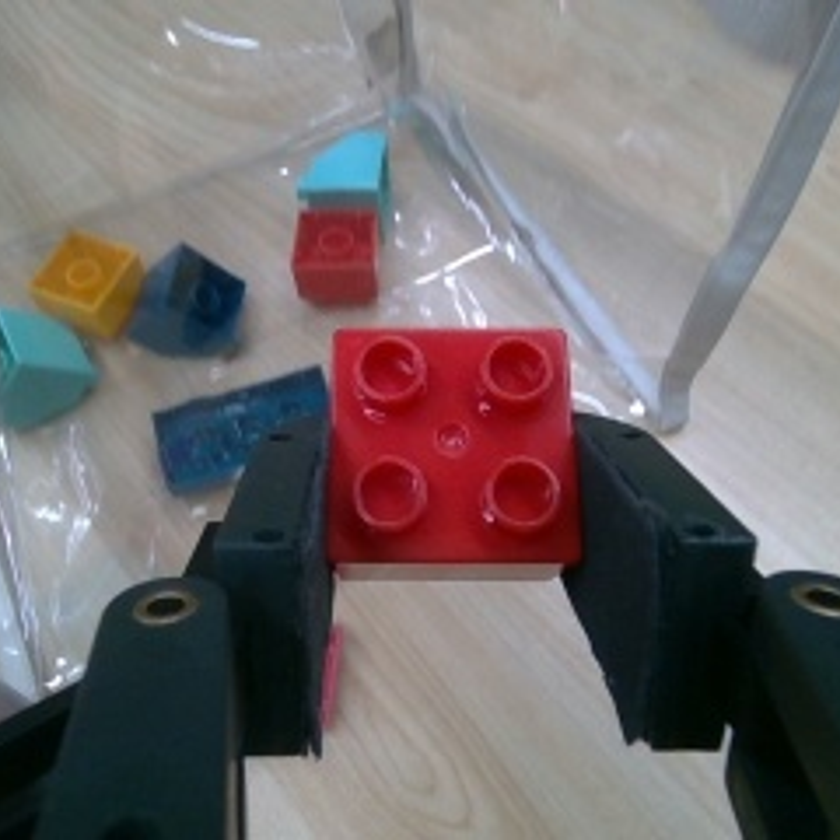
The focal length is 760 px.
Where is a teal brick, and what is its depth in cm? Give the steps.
Location: (33, 365)
Endpoints: (35, 424), (46, 316)
Apparent size = √((46 - 35)² + (424 - 316)²) = 109 px
Actual size ≈ 4.1 cm
Depth = focal length · actual size / apparent size = 760 · 4.1 / 109 = 28.6 cm
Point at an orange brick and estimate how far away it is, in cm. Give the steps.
Location: (85, 281)
Endpoints: (46, 259), (134, 303)
Apparent size = √((134 - 46)² + (303 - 259)²) = 98 px
Actual size ≈ 3.7 cm
Depth = focal length · actual size / apparent size = 760 · 3.7 / 98 = 28.7 cm
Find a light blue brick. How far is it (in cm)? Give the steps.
Location: (348, 169)
Endpoints: (306, 169), (386, 169)
Apparent size = 386 - 306 = 80 px
Actual size ≈ 3.2 cm
Depth = focal length · actual size / apparent size = 760 · 3.2 / 80 = 30.4 cm
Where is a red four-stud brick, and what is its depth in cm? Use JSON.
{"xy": [449, 453], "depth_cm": 10.2}
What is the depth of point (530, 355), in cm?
10.6
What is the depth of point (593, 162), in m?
0.336
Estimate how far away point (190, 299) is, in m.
0.286
